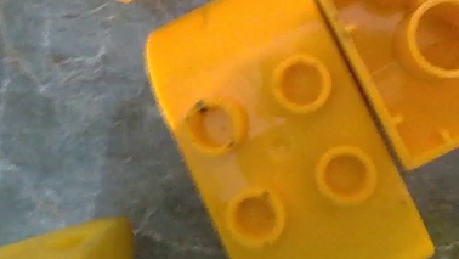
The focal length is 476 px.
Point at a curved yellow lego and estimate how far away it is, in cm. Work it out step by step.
Pixel: (285, 151)
Opposite edges: (196, 188), (366, 107)
Size in pixels = sqrt((366 - 196)^2 + (188 - 107)^2) = 188 px
True size: about 3.2 cm
Distance from the camera = focal length * true size / size in pixels = 476 * 3.2 / 188 = 8.1 cm
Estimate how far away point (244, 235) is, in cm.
7.6
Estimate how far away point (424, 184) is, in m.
0.095
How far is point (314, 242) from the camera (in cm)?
7.7
